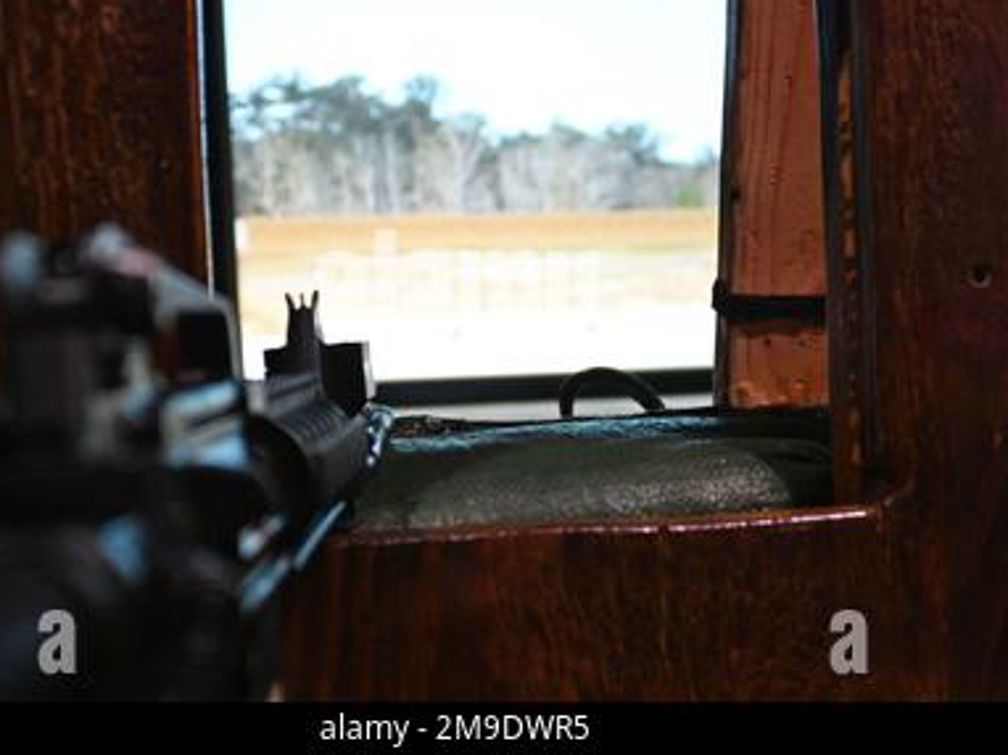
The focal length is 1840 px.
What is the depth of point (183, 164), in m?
1.09
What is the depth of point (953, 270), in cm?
112.2
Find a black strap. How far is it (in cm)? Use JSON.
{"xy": [769, 307], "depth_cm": 158.6}
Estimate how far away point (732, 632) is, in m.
1.10
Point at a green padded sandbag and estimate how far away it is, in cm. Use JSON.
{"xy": [595, 468], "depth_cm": 115.4}
